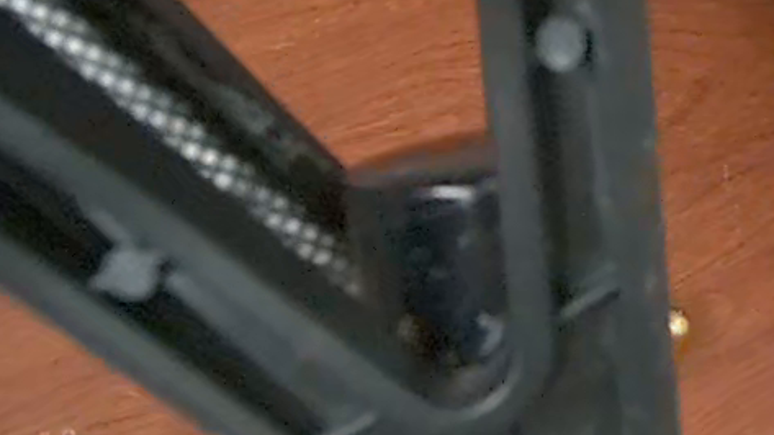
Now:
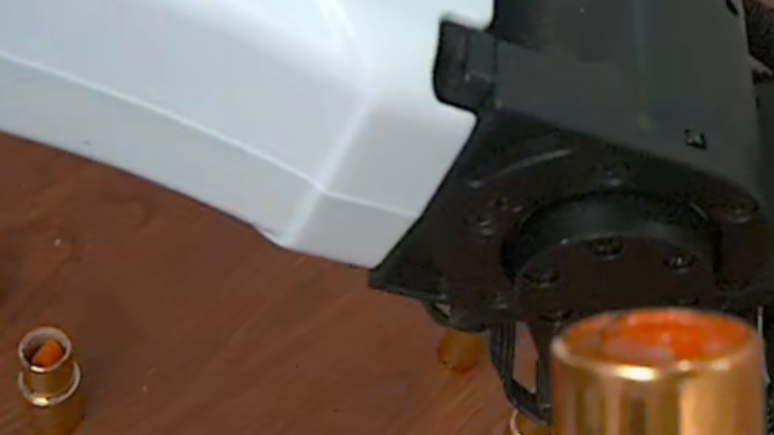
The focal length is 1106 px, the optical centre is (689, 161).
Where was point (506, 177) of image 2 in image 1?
moved
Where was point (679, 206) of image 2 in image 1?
moved
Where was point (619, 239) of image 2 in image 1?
moved
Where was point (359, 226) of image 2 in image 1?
moved
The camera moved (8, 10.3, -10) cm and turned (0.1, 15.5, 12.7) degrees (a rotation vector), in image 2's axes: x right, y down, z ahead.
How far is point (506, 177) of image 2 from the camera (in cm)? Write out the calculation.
Match in image 1: it moved, so can't triangulate
Depth ~ 17.3 cm
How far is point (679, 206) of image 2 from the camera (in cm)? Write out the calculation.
Match in image 1: it moved, so can't triangulate
Depth ~ 19.3 cm
